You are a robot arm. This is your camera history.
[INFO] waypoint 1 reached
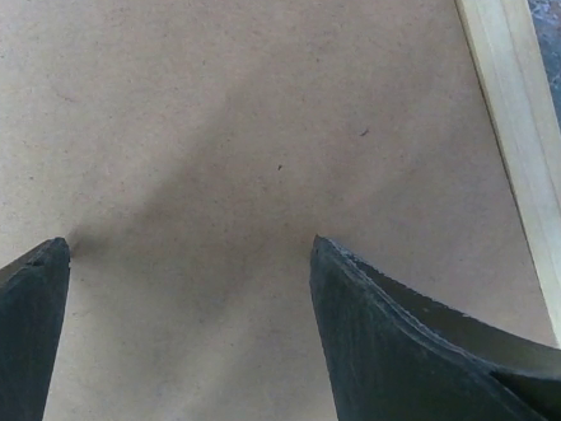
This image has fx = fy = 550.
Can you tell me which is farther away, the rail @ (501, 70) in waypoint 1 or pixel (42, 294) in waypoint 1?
The rail @ (501, 70) in waypoint 1

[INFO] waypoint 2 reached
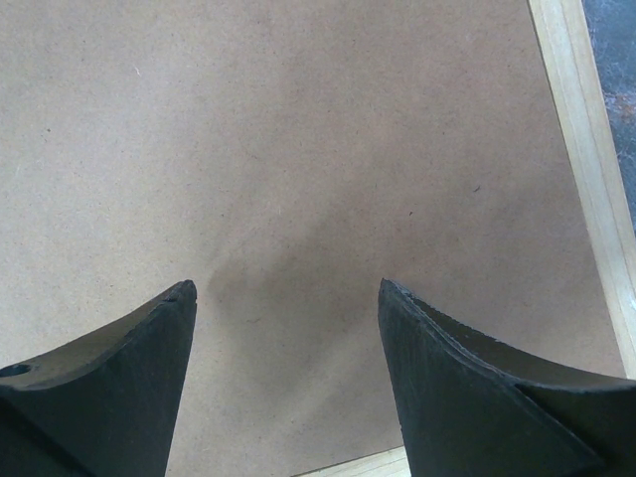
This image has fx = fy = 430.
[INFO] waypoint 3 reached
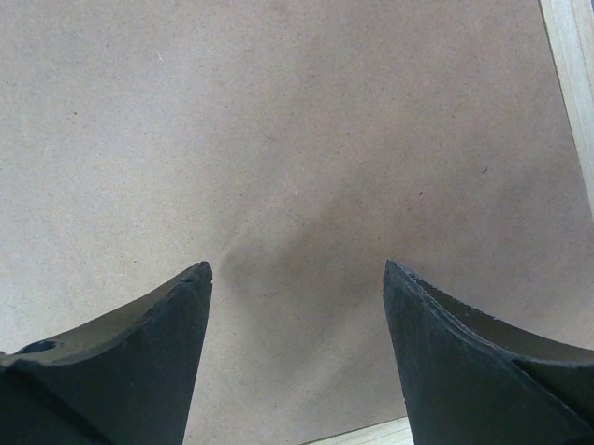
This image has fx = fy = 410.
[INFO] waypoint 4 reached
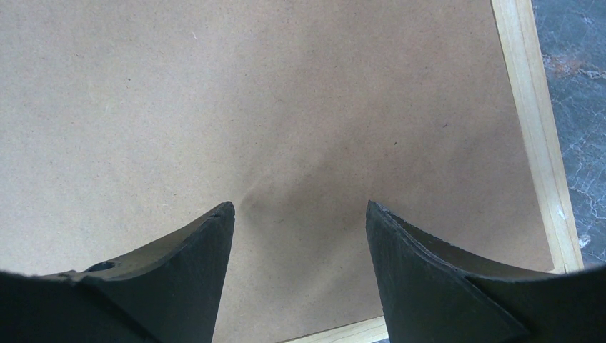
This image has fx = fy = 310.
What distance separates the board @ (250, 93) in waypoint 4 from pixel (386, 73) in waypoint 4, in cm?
6.7cm

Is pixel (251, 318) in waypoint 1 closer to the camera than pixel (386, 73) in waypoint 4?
No

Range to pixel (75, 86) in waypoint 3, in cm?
15.5cm

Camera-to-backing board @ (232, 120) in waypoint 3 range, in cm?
15.4cm

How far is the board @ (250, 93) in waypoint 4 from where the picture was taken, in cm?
15.3cm

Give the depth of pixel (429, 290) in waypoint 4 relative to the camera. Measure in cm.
7.6cm

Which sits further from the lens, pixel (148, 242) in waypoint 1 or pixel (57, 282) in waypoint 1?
Pixel (148, 242) in waypoint 1

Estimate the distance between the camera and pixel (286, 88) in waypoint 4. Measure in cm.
15.1cm

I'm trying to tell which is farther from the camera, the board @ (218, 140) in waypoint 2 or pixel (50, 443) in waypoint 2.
The board @ (218, 140) in waypoint 2

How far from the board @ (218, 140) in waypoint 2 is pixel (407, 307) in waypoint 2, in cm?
9.3cm

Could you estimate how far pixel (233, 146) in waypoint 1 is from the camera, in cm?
15.7cm

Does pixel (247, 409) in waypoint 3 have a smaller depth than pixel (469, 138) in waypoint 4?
No

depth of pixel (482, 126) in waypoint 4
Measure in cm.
14.8cm

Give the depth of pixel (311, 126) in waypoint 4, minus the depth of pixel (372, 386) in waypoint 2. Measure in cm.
-2.4cm

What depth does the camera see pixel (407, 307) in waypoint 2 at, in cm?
11.6cm

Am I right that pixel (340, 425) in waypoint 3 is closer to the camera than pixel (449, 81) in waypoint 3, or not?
No

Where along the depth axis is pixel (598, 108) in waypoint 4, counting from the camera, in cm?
15.2cm

